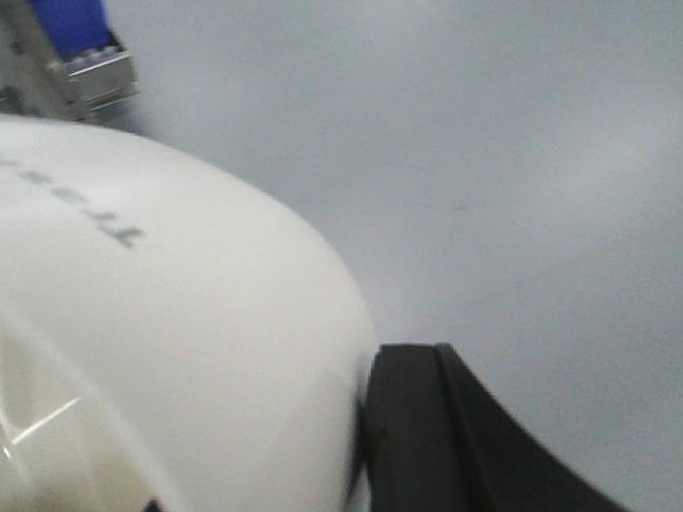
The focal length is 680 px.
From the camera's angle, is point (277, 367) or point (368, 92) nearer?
point (277, 367)

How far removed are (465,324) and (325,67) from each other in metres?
0.740

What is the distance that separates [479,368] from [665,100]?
2.656 feet

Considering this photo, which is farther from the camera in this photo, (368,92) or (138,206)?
(368,92)

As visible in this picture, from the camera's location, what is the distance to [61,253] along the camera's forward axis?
3.51 inches

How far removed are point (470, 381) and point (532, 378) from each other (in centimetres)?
117.8

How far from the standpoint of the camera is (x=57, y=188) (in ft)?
0.328

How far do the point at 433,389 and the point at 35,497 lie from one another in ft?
0.408

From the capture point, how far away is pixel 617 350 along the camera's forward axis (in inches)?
49.40

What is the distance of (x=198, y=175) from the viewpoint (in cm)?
13.5

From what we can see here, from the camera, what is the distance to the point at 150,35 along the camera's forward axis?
169.8 cm

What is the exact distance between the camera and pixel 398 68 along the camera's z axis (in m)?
1.641

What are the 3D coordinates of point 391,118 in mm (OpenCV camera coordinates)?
(116, -316, 1551)

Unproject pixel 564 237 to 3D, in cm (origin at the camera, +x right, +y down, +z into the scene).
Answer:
(44.8, -3.8, 137.8)

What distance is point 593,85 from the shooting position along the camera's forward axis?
5.169 feet

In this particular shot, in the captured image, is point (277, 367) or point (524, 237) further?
point (524, 237)

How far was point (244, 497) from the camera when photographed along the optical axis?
0.089 meters

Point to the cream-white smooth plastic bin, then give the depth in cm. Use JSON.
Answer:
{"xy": [148, 356], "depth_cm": 8.9}
